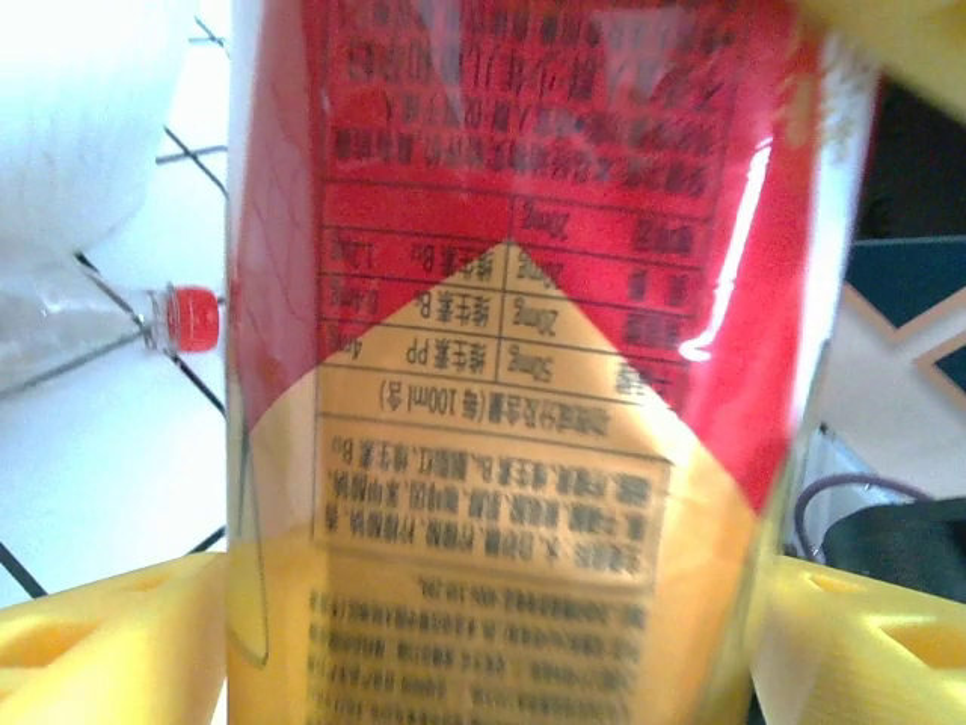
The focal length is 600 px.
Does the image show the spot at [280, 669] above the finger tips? No.
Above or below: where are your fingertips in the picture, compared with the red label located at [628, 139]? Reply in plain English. In the picture, the fingertips are below the red label located at [628, 139].
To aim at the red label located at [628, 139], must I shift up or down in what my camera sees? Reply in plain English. Needs to go up.
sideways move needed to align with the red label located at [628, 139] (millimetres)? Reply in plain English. 12 millimetres to the right, approximately.
